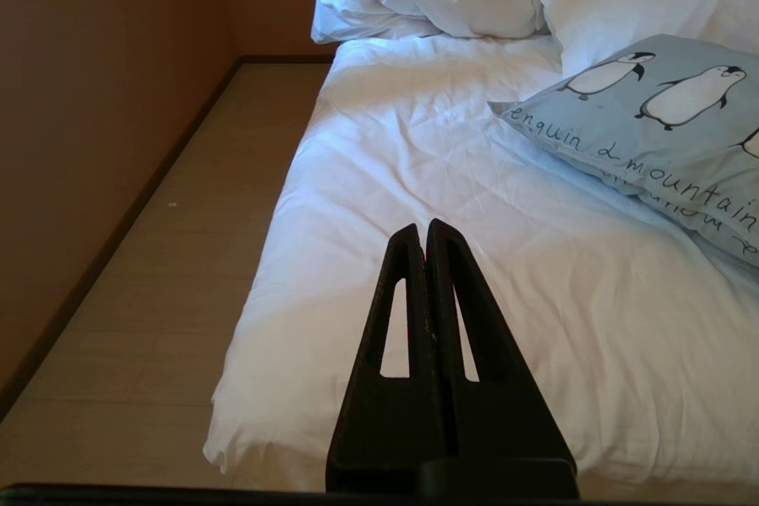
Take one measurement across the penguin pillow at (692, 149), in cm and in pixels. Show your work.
Actual span ≈ 23.3 cm
Endpoints: (659, 210), (746, 53)
Span in the image = √((746 − 659)² + (210 − 53)²) = 179 px
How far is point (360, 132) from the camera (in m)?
0.770
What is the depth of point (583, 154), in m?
0.605
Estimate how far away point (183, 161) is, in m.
1.811
